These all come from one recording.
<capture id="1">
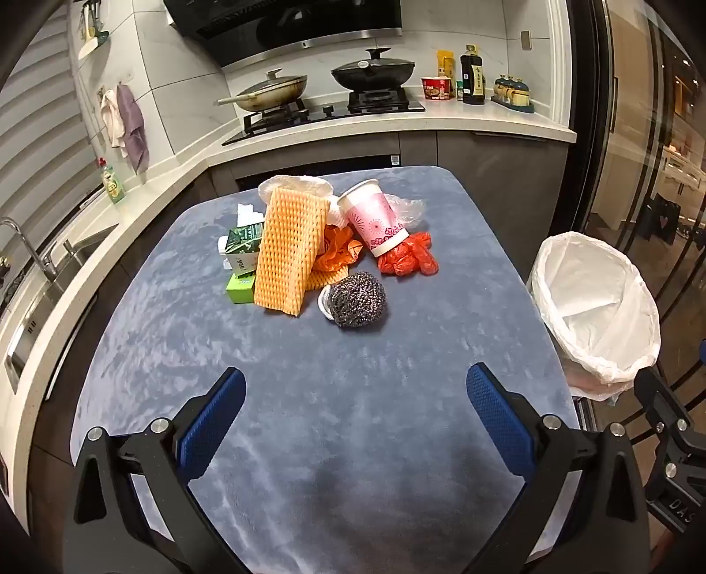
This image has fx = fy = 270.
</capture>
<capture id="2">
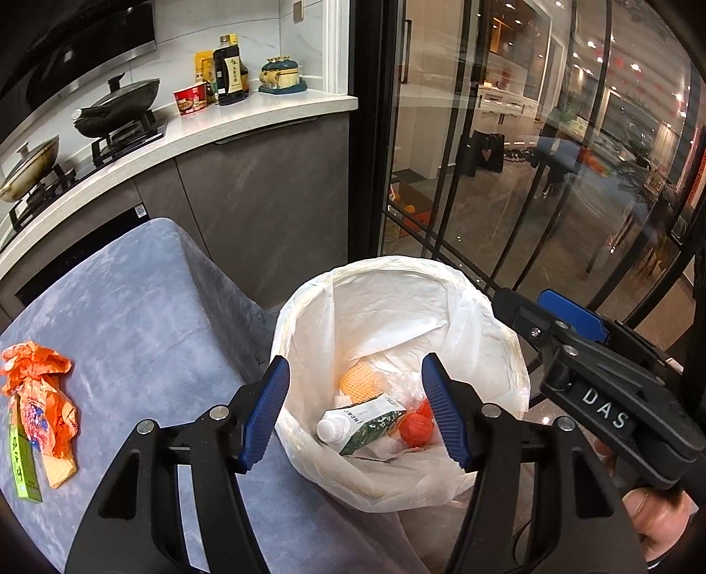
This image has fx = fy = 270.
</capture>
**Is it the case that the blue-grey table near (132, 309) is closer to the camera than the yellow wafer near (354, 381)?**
Yes.

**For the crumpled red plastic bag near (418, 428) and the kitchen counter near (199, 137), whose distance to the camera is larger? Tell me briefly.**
My answer is the kitchen counter.

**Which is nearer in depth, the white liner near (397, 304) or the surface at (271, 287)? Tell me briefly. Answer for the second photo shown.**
It's the white liner near (397, 304).

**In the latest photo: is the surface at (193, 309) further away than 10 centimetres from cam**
Yes.

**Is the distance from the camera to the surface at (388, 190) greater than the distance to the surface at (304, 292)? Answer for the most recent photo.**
Yes.

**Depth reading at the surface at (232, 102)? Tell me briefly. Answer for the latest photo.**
Close to 69.4 centimetres.

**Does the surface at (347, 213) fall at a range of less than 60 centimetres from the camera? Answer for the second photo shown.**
No.

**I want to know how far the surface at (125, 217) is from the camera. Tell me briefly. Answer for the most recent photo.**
The camera is 49.7 centimetres from the surface at (125, 217).

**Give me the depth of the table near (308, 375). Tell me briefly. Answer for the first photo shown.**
Roughly 25.9 centimetres.

